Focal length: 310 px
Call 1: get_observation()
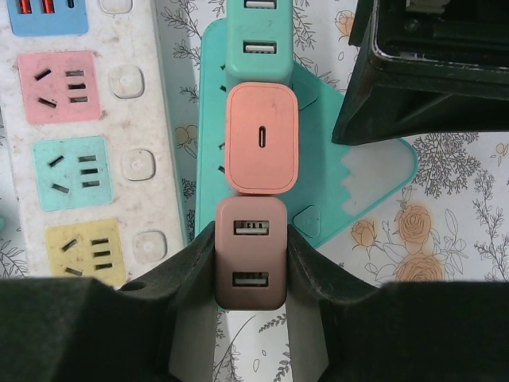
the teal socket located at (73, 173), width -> Width-wise, the teal socket located at (73, 173) comes in at 3.4 cm.
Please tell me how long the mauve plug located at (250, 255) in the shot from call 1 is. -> At full length, the mauve plug located at (250, 255) in the shot from call 1 measures close to 4.1 cm.
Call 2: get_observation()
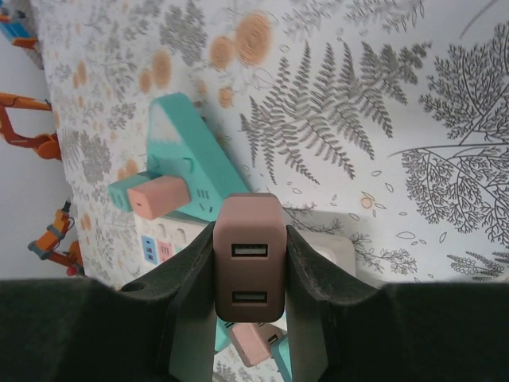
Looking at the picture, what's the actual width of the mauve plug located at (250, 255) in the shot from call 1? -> The span of the mauve plug located at (250, 255) in the shot from call 1 from edge to edge is 2.6 cm.
